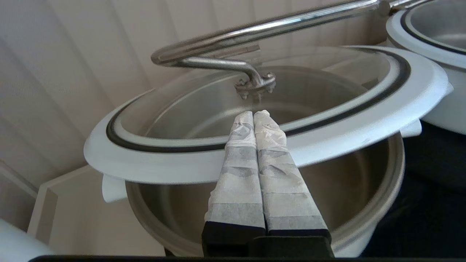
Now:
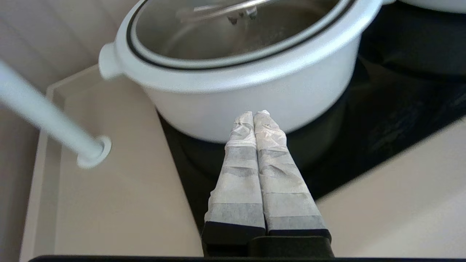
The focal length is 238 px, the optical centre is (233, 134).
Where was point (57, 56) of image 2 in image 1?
[57, 152]
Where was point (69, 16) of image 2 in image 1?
[76, 116]
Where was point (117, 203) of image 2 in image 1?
out of view
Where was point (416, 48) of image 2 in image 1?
[441, 170]
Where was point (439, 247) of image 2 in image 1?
out of view
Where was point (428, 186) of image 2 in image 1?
out of view
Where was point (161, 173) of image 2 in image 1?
out of view
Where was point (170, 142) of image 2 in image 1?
out of view
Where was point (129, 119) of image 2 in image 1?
[127, 237]
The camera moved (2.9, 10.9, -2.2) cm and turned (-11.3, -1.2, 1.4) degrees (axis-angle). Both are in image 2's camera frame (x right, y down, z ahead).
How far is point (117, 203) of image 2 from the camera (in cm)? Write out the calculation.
Match in image 1: out of view, so can't triangulate
Estimated depth ≈ 29.6 cm
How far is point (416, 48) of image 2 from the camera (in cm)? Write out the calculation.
Match in image 1: (441, 170)
Lens distortion: small
Corrected for the turn = (441, 170) rotated by (11.3, 1.2, -1.4) degrees = (448, 118)
Disparity in y = 118 - 48 = 70 px
Pixels from centre = 118 - 134 = -16 px
Depth = (focal length · move down - pixels from centre · move ahead) / disparity = (238 · 10.9 - (-16) · (-2.2)) / 70 = (2594.2 - 35.2) / 70 = 2559 / 70 = 36.6 cm
